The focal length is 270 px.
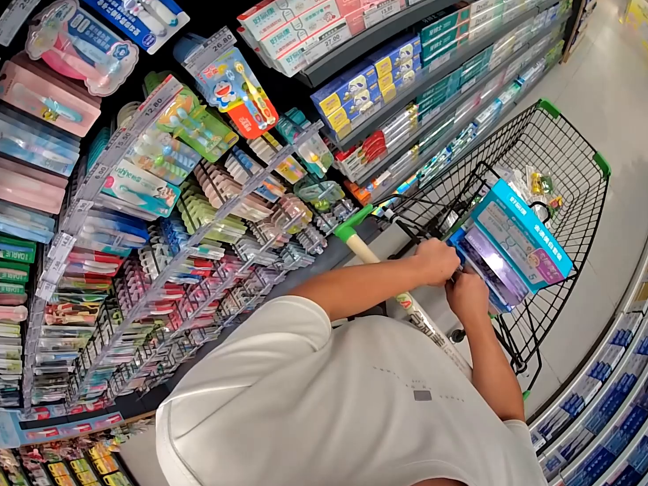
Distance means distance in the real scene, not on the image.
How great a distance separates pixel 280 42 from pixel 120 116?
1.095 ft

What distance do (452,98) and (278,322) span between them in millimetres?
983

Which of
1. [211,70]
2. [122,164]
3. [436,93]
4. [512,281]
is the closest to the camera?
[211,70]

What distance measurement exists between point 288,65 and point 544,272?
58.6cm

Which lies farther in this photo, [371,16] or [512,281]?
[512,281]

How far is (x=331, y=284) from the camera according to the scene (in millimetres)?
352

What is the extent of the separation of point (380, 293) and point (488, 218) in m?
0.266

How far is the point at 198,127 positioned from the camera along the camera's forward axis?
438 mm

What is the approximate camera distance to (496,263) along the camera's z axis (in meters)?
0.476

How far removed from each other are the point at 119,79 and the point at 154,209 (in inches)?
12.14

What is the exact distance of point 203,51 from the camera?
26.8 centimetres

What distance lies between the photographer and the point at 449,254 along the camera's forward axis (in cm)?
47.7

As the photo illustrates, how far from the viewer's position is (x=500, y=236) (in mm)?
454

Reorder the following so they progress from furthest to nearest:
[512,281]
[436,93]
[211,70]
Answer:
1. [436,93]
2. [512,281]
3. [211,70]

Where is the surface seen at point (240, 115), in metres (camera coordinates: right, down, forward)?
(-0.152, -0.234, 0.442)

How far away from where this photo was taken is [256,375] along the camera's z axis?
0.568 ft

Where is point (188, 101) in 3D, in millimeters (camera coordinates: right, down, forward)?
(-239, -250, 390)

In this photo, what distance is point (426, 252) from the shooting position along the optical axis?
48.6 centimetres

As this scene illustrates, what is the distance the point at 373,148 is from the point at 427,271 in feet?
1.565

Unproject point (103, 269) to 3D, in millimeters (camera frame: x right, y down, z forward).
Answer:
(-586, 72, 545)

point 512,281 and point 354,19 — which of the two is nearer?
point 354,19

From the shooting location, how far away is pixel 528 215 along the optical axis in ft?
1.247

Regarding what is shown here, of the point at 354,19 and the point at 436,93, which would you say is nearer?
the point at 354,19
